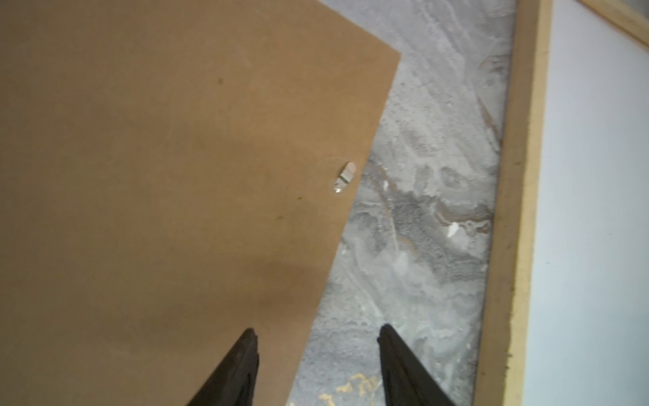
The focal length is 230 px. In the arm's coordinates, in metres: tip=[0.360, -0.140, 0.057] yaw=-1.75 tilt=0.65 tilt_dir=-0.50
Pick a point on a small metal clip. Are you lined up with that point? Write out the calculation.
Small metal clip: at (345, 178)
Going straight down, the gripper lands at: (298, 310)
Offset right in the image ≈ 0.031 m
Offset up in the image ≈ 0.079 m
Image right, in the arm's axes = (cos(yaw), sin(yaw)) = (cos(-1.75), sin(-1.75)) = (-0.178, -0.984)
Image up, in the arm's axes = (-sin(yaw), cos(yaw)) = (0.984, -0.178)
Move = offset right × image right + offset up × image up = 0.031 × (-0.178, -0.984) + 0.079 × (0.984, -0.178) = (0.072, -0.045) m
New position = tip + move = (0.360, -0.140) + (0.072, -0.045) = (0.432, -0.185) m
Length of the move = √(0.072² + (-0.045)²) = 0.085 m
Lined up (within 0.02 m)? 0.085 ≥ 0.02, so no
